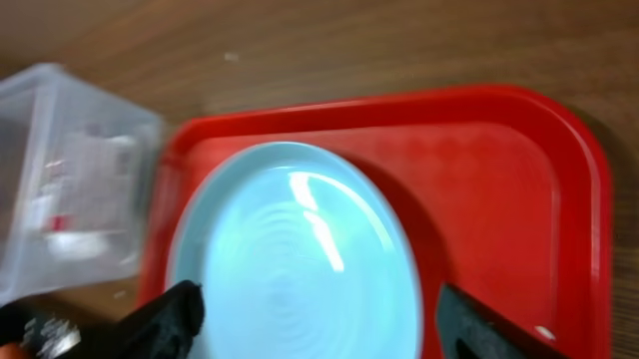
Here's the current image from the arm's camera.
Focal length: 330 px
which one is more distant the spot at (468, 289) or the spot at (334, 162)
the spot at (334, 162)
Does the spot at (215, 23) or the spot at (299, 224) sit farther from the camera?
the spot at (215, 23)
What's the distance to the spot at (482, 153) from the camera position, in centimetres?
16cm
